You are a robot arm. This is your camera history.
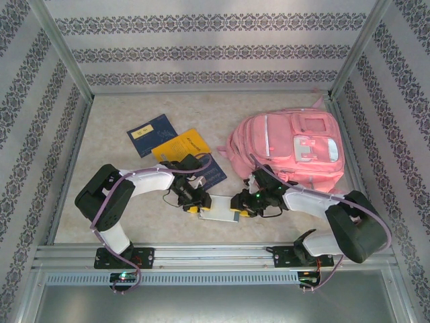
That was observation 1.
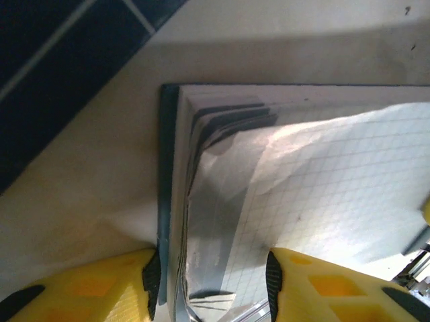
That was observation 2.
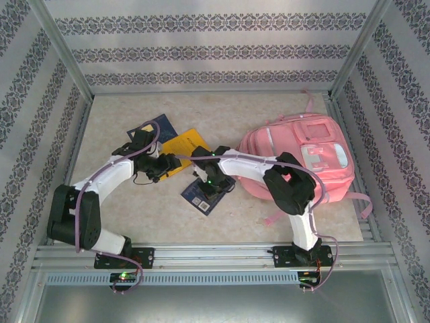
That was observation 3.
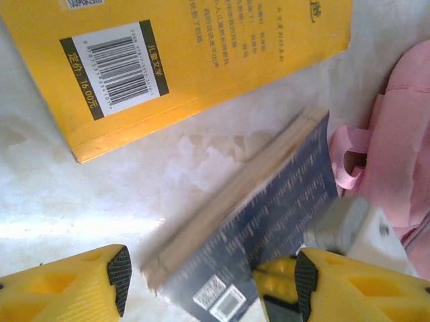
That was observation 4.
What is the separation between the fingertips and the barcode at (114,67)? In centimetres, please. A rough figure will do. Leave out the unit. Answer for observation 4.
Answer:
9
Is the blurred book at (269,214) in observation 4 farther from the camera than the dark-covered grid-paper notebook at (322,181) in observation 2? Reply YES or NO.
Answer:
YES
